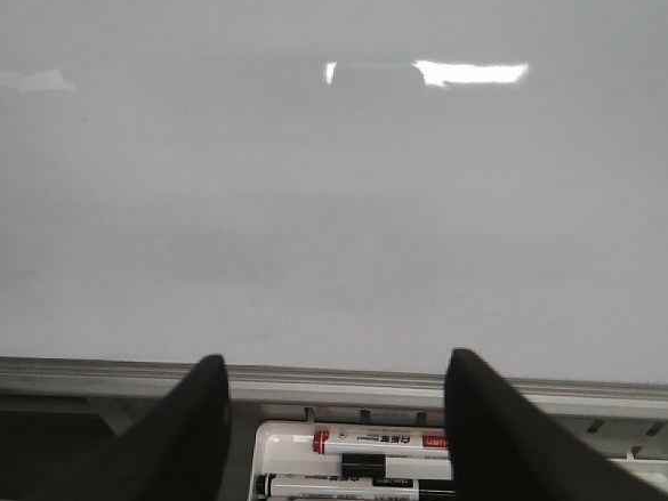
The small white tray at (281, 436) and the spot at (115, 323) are 17.8 centimeters apart.
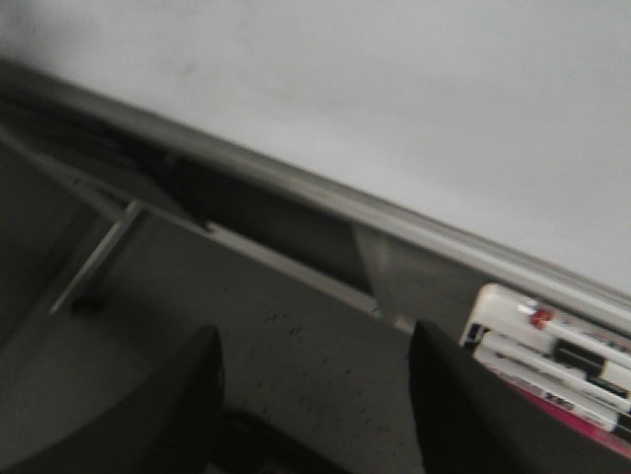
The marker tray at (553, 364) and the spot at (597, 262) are 15.8 centimeters apart.
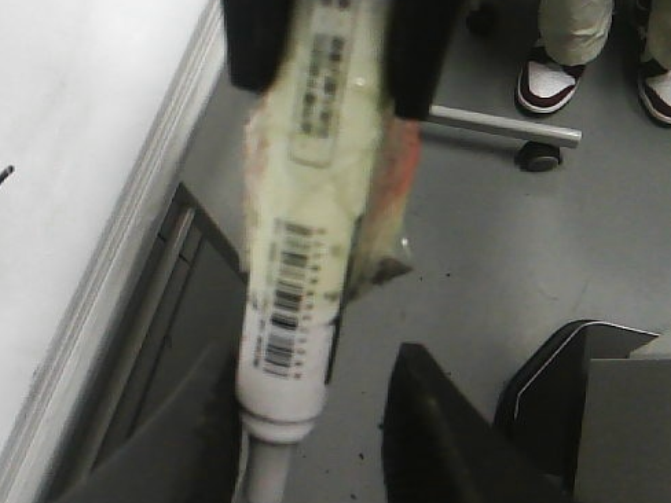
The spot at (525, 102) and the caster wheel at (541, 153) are 10.1 centimeters apart.
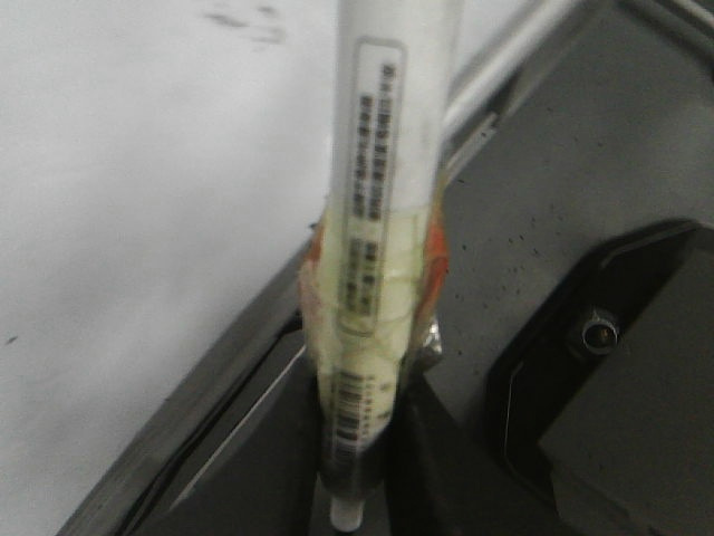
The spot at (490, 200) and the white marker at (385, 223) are 100.9 centimeters apart.
